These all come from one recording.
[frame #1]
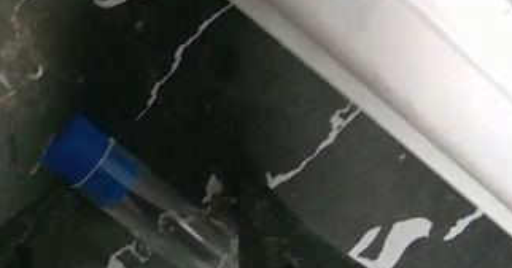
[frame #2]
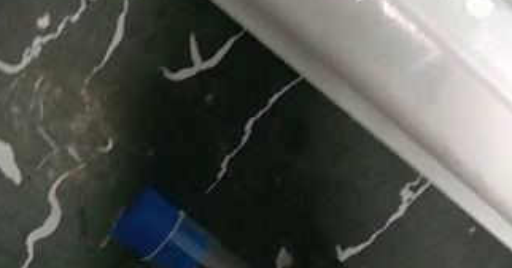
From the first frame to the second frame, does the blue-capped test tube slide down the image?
yes
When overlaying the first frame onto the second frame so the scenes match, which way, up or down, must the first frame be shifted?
down
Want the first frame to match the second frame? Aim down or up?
up
